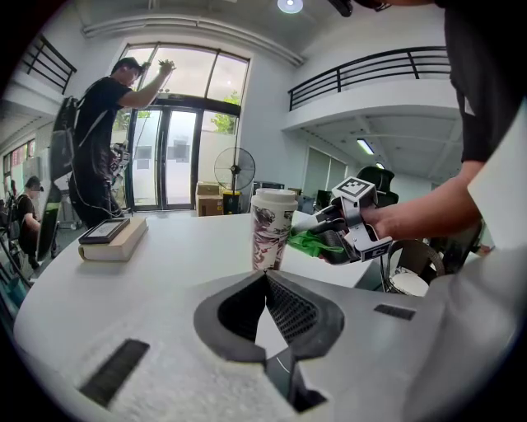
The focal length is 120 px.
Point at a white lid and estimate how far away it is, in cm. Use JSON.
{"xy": [274, 195], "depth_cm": 20.4}
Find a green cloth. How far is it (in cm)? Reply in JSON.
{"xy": [311, 243], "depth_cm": 22.4}
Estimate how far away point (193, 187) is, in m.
2.75
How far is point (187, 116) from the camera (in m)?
2.20
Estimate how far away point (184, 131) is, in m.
2.28
